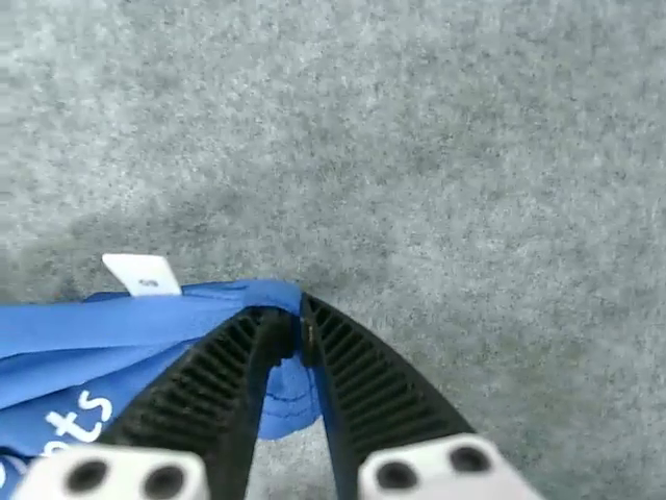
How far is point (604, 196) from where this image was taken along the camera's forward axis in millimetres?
174

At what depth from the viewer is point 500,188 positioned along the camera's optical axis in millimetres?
172

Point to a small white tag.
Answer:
(142, 274)

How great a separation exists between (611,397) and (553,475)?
0.135 ft

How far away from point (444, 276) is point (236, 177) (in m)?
0.09

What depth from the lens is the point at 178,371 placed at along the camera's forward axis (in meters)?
0.10

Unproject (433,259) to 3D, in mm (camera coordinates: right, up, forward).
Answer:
(40, -6, 177)

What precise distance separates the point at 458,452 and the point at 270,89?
0.13 m

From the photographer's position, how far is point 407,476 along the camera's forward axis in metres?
0.07

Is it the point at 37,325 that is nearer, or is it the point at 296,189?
the point at 37,325

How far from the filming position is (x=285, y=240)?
175 millimetres

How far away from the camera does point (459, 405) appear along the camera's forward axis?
191 mm

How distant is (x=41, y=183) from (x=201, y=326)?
0.269ft

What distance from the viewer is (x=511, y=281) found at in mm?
180

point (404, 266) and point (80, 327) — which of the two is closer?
point (80, 327)

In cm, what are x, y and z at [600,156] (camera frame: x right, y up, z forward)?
(9.9, 3.1, 17.1)

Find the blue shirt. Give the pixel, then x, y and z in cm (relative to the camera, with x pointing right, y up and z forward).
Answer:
[125, 333], at (-6.2, -2.8, 14.5)

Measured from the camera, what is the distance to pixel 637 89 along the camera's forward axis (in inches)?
6.57

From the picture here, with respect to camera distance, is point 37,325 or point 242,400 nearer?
point 242,400
